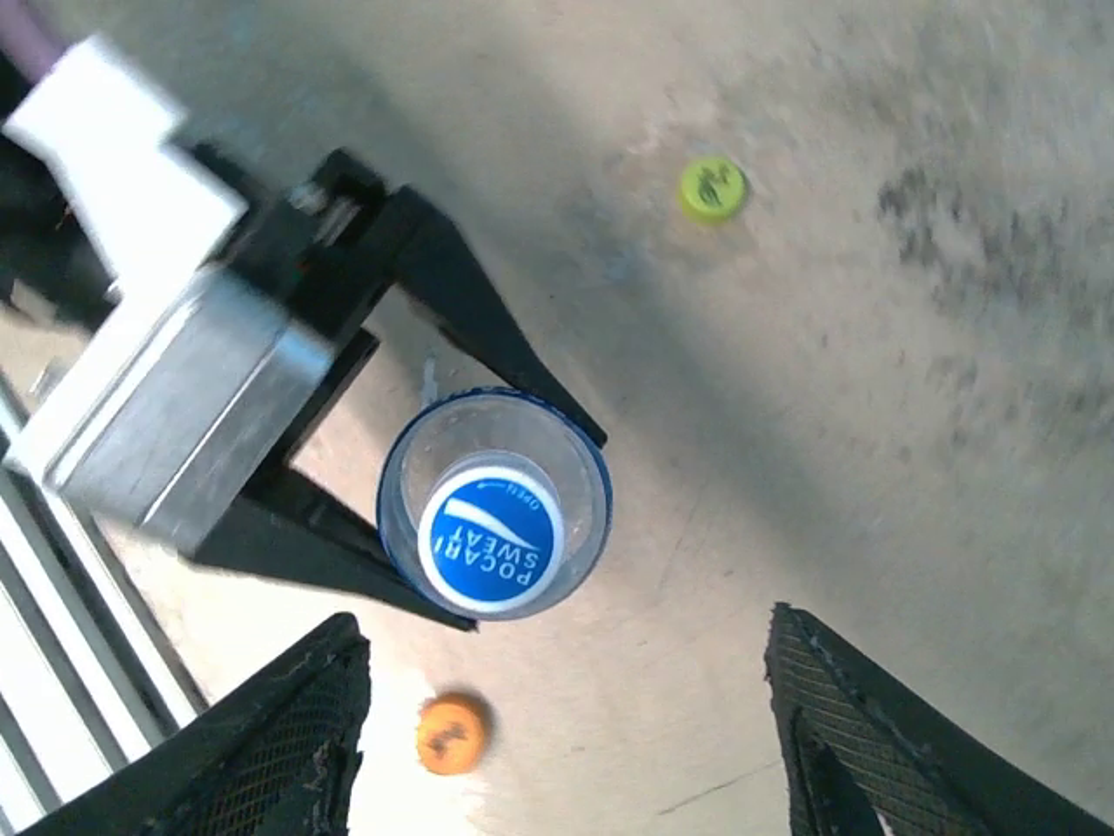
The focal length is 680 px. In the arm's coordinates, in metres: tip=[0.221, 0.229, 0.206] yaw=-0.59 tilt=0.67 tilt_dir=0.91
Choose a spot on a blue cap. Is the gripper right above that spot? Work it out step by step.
Blue cap: pixel (489, 539)
Going straight down, the gripper lands at: (556, 612)
Gap right in the picture: about -0.013 m
Gap up in the picture: about 0.016 m
Picture right, in the arm's axes = (cos(yaw), sin(yaw)) = (cos(-0.59), sin(-0.59)) = (0.831, -0.556)
Picture up, in the arm's axes = (-sin(yaw), cos(yaw)) = (0.556, 0.831)
Move = gap right * picture right + gap up * picture up = -0.013 * (0.831, -0.556) + 0.016 * (0.556, 0.831) = (-0.002, 0.021) m
New position = tip + move = (0.221, 0.229) + (-0.002, 0.021) = (0.219, 0.250) m
Distance to move = sqrt((-0.002)^2 + 0.021^2) = 0.021 m
Lined up (within 0.02 m)? 0.021 >= 0.02, so no
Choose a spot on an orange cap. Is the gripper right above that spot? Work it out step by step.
Orange cap: pixel (449, 734)
Going straight down, the gripper lands at: (556, 612)
Gap right in the picture: about -0.038 m
Gap up in the picture: about -0.062 m
Picture right, in the arm's axes = (cos(yaw), sin(yaw)) = (cos(-0.59), sin(-0.59)) = (0.831, -0.556)
Picture up, in the arm's axes = (-sin(yaw), cos(yaw)) = (0.556, 0.831)
Move = gap right * picture right + gap up * picture up = -0.038 * (0.831, -0.556) + (-0.062) * (0.556, 0.831) = (-0.066, -0.030) m
New position = tip + move = (0.221, 0.229) + (-0.066, -0.030) = (0.155, 0.199) m
Distance to move = sqrt((-0.066)^2 + (-0.030)^2) = 0.072 m
Lined up (within 0.02 m)? 0.072 >= 0.02, so no
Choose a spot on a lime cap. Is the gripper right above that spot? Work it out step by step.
Lime cap: pixel (712, 185)
Going straight down, the gripper lands at: (556, 612)
Gap right in the picture: about 0.078 m
Gap up in the picture: about 0.175 m
Picture right, in the arm's axes = (cos(yaw), sin(yaw)) = (cos(-0.59), sin(-0.59)) = (0.831, -0.556)
Picture up, in the arm's axes = (-sin(yaw), cos(yaw)) = (0.556, 0.831)
Move = gap right * picture right + gap up * picture up = 0.078 * (0.831, -0.556) + 0.175 * (0.556, 0.831) = (0.162, 0.102) m
New position = tip + move = (0.221, 0.229) + (0.162, 0.102) = (0.383, 0.331) m
Distance to move = sqrt(0.162^2 + 0.102^2) = 0.191 m
Lined up (within 0.02 m)? 0.191 >= 0.02, so no
